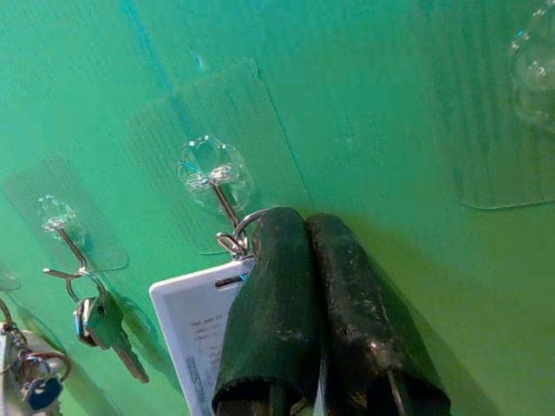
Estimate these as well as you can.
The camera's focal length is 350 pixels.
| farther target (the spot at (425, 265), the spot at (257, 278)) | the spot at (425, 265) |
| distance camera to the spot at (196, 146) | 11.1 cm |
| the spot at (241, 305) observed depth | 6.5 cm |
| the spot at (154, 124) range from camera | 11.3 cm |
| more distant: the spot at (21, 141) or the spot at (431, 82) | the spot at (21, 141) |
